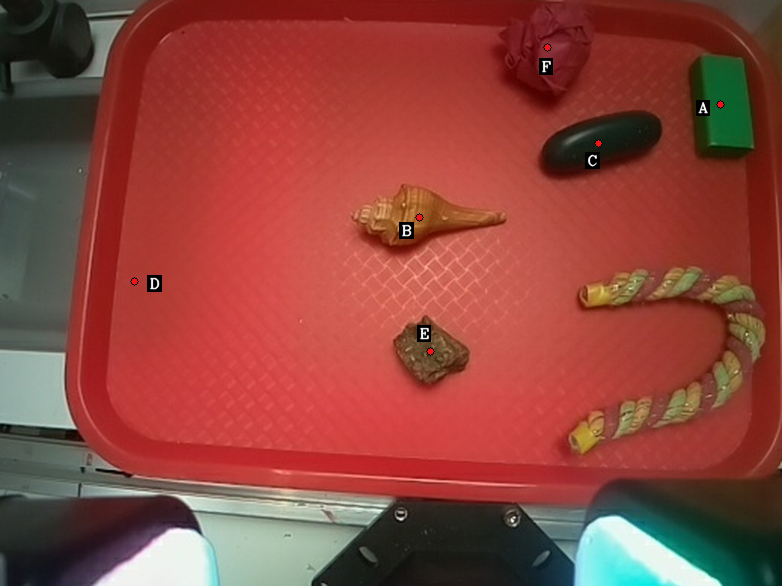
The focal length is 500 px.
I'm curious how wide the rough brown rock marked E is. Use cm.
3.5
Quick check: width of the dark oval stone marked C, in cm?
2.7
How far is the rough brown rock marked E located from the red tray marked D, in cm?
18.0
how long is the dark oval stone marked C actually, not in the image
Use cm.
7.2
